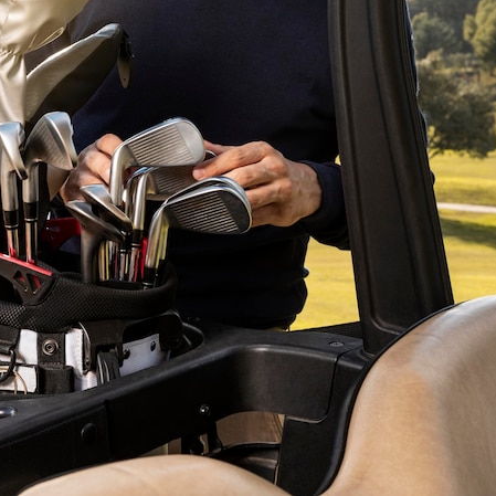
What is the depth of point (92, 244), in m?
0.880
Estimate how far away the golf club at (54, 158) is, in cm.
85.0
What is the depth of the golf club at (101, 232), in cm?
89.3
